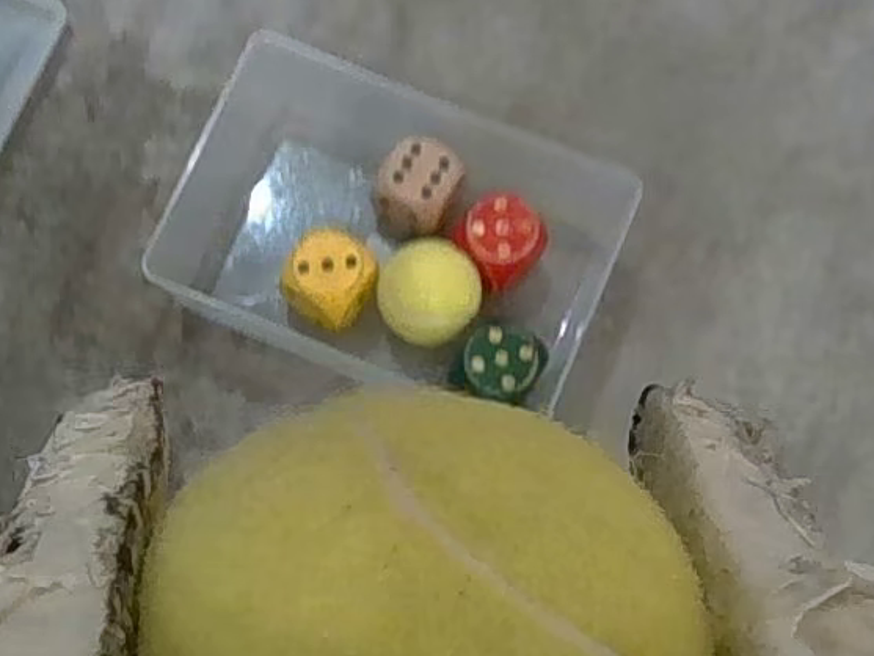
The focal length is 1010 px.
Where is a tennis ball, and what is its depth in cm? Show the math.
Location: (429, 287)
Edges: (390, 329), (465, 255)
Apparent span = √((465 - 390)² + (329 - 255)²) = 105 px
True span ≈ 6.4 cm
Distance = focal length × true span / apparent span = 1010 × 6.4 / 105 = 61.6 cm
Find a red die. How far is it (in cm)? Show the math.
Location: (498, 233)
Edges: (469, 209), (528, 268)
Apparent span = √((528 - 469)² + (268 - 209)²) = 83 px
True span ≈ 5.2 cm
Distance = focal length × true span / apparent span = 1010 × 5.2 / 83 = 63.3 cm
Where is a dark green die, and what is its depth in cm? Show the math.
Location: (498, 366)
Edges: (463, 346), (536, 379)
Apparent span = √((536 - 463)² + (379 - 346)²) = 80 px
True span ≈ 4.8 cm
Distance = focal length × true span / apparent span = 1010 × 4.8 / 80 = 60.6 cm
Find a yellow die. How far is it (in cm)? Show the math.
Location: (331, 267)
Edges: (305, 318), (353, 237)
Apparent span = √((353 - 305)² + (318 - 237)²) = 94 px
True span ≈ 5.8 cm
Distance = focal length × true span / apparent span = 1010 × 5.8 / 94 = 62.3 cm
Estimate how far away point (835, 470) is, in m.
0.647
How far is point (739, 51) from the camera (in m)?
0.692
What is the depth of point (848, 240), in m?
0.669
